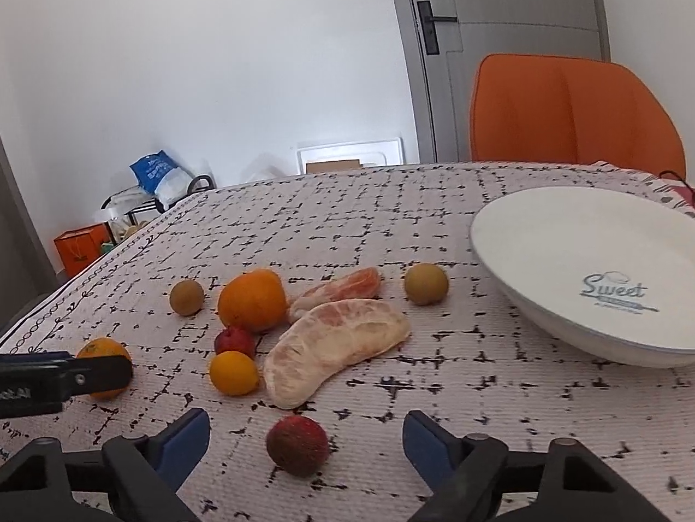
- Going by the photo, to move the small orange fruit at <233, 371> to where the white bowl at <566, 241> is, would you go right or left?
- right
- In camera terms, the target is the small orange fruit at <233, 371>: what left/right, up/down and forward/back move should the dark red lychee at <297, 444> make to get there?
- left 34 millimetres / up 22 millimetres / forward 52 millimetres
- Picture-wise, is the white bowl at <566, 241> up or down from the dark red lychee?
- up
- When the white bowl at <566, 241> is moved over to the dark red lychee, does it end up farther from the camera or closer to it?
- closer
- Please say whether the dark red lychee is too wide for gripper fingers that open to 10 millimetres. Reply YES or NO.
- YES
